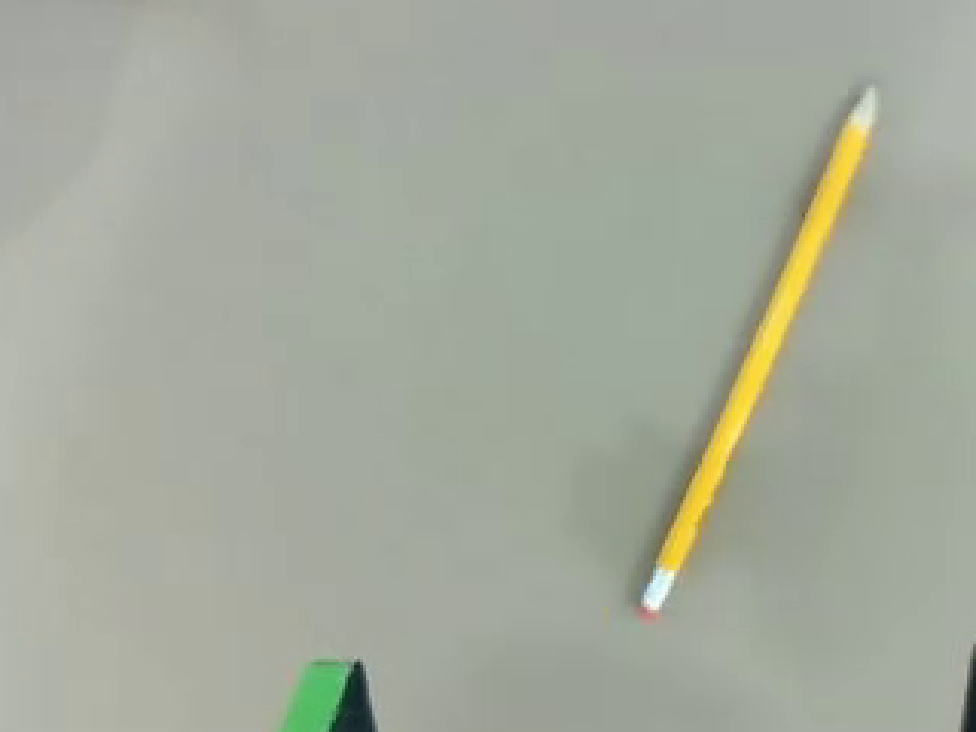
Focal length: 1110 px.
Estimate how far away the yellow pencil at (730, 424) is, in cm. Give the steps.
Real span ≈ 17.9 cm
Endpoints: (649, 614), (874, 93)
Span in the image = √((874 - 649)² + (614 - 93)²) = 568 px
Depth = focal length × real span / span in the image = 1110 × 17.9 / 568 = 35.0 cm
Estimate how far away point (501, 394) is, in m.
0.345
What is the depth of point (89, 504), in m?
0.346
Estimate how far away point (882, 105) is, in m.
0.334
